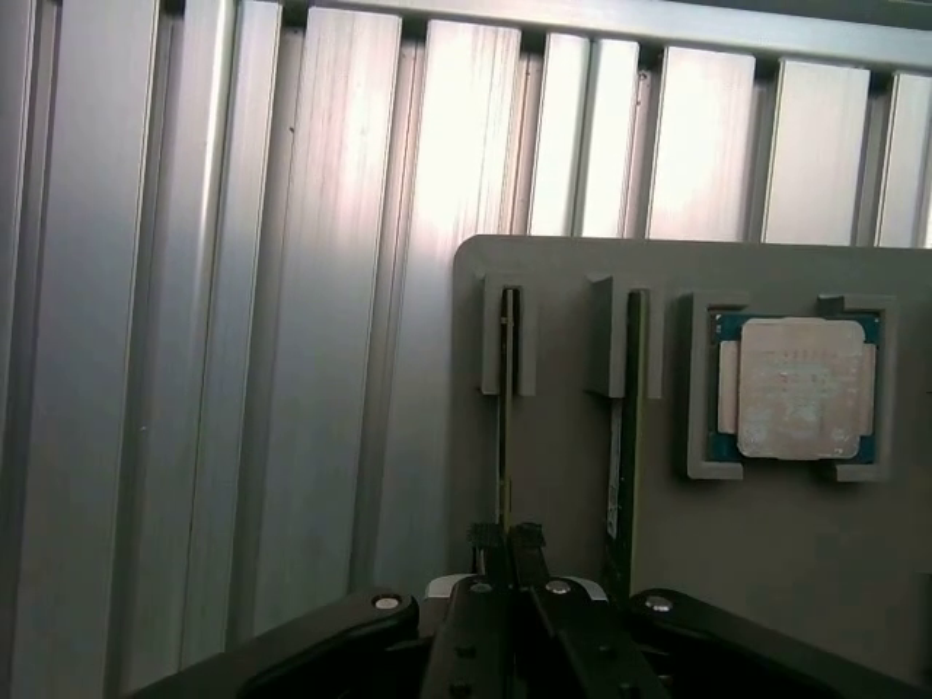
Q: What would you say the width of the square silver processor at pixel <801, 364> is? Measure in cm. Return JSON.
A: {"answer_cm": 4.0}
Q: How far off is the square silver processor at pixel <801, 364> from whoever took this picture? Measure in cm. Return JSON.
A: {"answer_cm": 17.3}
